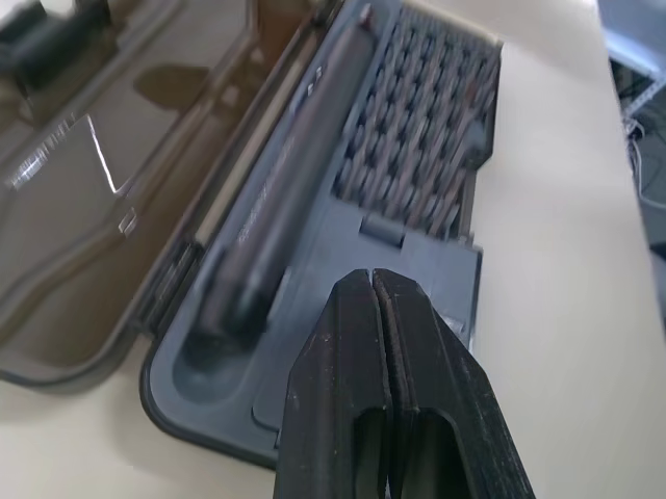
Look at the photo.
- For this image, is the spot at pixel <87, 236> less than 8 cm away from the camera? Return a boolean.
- false
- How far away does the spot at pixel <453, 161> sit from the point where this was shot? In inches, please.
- 5.8 in
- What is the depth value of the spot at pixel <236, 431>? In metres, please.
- 0.097 m
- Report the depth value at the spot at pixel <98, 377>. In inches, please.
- 4.4 in
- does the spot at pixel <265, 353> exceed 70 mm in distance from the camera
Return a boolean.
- true
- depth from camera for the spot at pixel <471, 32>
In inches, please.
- 7.5 in
